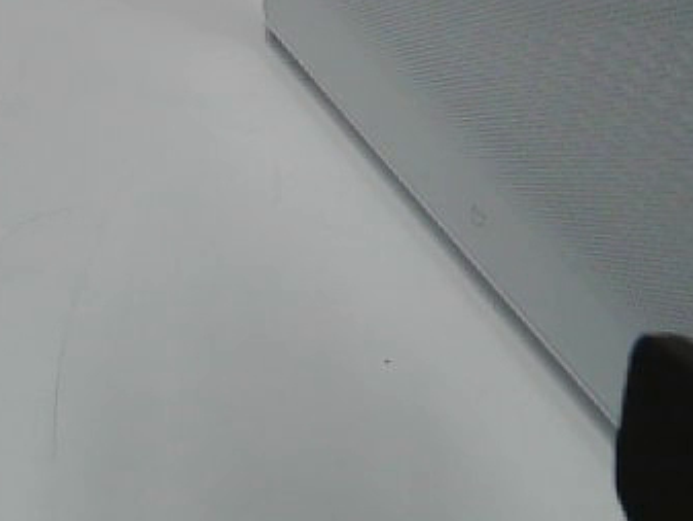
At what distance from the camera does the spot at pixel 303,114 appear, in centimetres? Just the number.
51.1
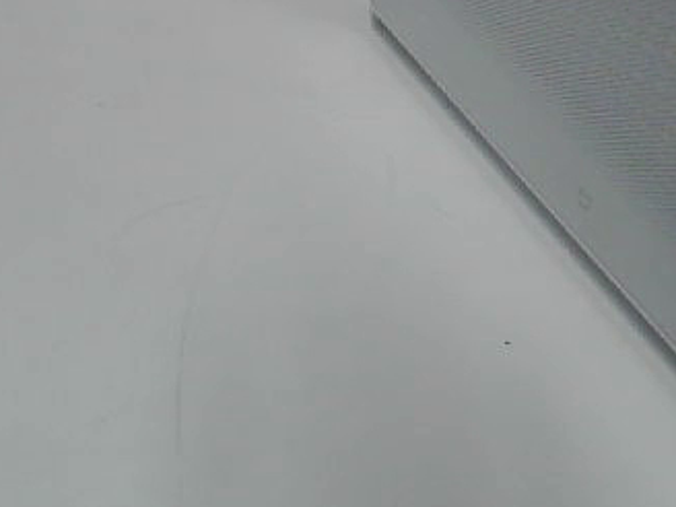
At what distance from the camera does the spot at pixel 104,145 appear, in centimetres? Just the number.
48.2
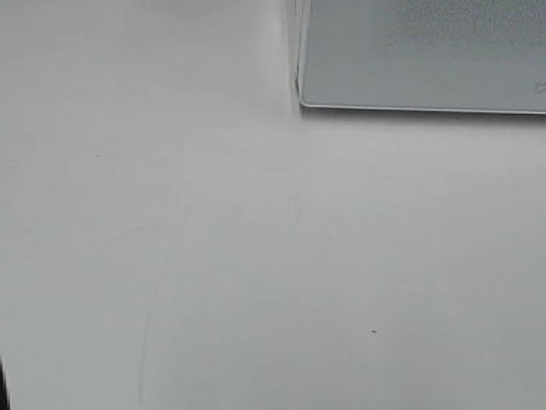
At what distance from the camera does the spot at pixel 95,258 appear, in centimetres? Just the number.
45.2
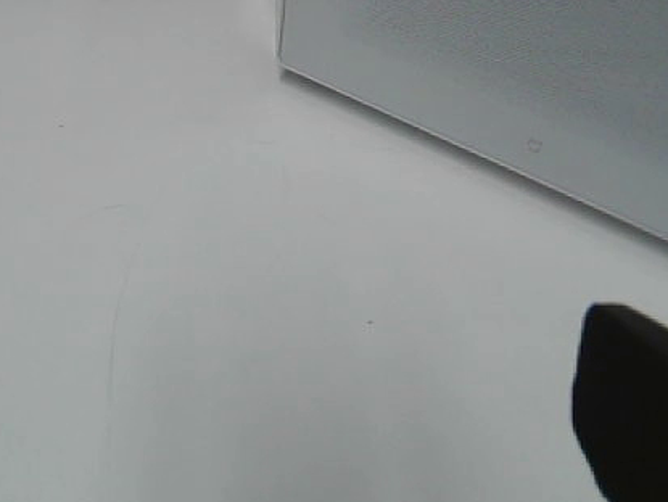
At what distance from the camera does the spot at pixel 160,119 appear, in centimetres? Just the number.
50.3
